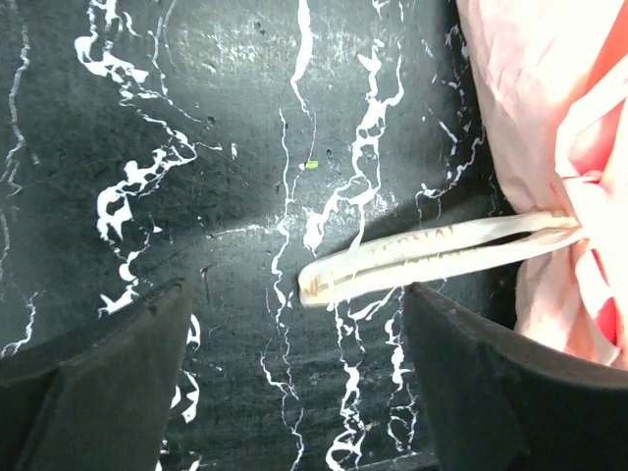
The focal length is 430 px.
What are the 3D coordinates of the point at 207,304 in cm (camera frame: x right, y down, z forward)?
(-6.0, 3.9, 23.7)

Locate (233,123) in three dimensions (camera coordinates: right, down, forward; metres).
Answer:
(-0.041, -0.056, 0.212)

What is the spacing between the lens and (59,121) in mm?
190

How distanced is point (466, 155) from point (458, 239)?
0.185 ft

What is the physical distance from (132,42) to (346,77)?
4.11 inches

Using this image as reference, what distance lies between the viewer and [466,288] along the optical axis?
0.287 meters

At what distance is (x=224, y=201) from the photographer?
0.223 m

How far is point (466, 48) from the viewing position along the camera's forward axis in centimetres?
23.4

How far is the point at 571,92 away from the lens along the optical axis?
7.56 inches

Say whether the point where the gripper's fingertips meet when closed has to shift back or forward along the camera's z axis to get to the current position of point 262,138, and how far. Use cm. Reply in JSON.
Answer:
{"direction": "forward", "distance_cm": 7.0}

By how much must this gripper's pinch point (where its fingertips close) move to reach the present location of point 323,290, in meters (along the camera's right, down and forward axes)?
(0.012, 0.014, 0.104)

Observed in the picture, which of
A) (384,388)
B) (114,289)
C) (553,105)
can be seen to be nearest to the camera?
(553,105)

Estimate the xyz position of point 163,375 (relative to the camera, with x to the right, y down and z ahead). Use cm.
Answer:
(-4.2, 3.9, 11.6)

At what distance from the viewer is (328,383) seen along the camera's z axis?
0.910 feet

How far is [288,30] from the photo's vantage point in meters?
0.207

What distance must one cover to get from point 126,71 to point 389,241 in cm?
15.9

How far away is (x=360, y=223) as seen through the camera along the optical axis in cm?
24.9

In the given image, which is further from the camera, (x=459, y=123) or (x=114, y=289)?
(x=459, y=123)

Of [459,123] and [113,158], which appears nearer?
[113,158]

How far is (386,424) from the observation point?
11.94 inches

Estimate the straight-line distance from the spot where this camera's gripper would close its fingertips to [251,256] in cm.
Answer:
9.2

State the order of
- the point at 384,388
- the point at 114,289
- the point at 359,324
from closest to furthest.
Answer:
the point at 114,289, the point at 359,324, the point at 384,388

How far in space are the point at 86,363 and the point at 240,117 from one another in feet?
0.525

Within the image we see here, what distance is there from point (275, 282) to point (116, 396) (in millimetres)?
160

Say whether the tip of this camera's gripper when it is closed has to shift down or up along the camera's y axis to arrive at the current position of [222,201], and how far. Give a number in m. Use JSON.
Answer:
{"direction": "up", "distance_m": 0.037}

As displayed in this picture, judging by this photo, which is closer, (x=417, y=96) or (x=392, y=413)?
(x=417, y=96)

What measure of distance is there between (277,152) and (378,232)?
7.8 cm
